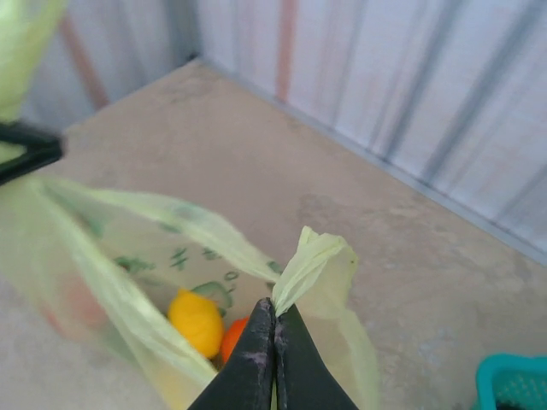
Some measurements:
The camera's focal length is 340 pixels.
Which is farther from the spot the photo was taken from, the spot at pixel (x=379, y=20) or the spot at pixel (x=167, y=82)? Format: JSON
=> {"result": "spot at pixel (x=167, y=82)"}
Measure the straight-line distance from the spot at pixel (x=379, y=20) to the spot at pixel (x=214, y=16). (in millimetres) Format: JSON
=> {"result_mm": 395}
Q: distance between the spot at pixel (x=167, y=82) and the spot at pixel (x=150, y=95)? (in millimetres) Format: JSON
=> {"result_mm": 55}
